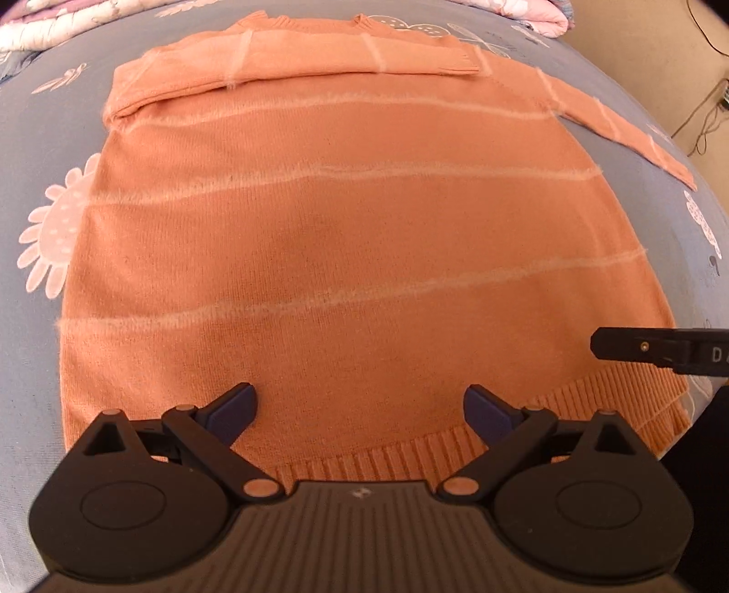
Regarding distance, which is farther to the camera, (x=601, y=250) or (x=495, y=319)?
(x=601, y=250)

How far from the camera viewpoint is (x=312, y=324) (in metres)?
0.167

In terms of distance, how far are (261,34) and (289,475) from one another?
0.406m

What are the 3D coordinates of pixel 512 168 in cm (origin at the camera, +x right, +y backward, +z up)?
(12.6, -24.6, 11.5)

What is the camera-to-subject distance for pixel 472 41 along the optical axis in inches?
16.17

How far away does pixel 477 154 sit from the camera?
24.4 cm

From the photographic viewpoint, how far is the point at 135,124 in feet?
0.685

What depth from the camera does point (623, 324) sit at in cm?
20.3

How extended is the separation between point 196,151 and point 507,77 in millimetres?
381

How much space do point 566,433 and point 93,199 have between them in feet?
0.933

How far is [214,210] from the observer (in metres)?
0.186

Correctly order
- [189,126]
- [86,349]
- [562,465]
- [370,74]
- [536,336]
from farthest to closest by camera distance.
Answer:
[370,74] > [189,126] > [536,336] > [86,349] > [562,465]

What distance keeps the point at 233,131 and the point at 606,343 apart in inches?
11.13

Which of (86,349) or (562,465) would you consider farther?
(86,349)

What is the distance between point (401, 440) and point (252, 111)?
0.830ft

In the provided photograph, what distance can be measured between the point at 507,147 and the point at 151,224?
0.286 meters

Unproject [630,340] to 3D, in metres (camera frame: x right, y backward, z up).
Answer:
(0.141, -0.136, -0.018)

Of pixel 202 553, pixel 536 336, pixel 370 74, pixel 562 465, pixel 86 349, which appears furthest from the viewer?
pixel 370 74

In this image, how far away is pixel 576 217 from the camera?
23.9 cm

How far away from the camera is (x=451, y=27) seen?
433mm

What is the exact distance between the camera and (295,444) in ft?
0.470

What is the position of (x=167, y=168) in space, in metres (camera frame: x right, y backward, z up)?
(-0.134, -0.195, 0.096)

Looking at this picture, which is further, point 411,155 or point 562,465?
point 411,155
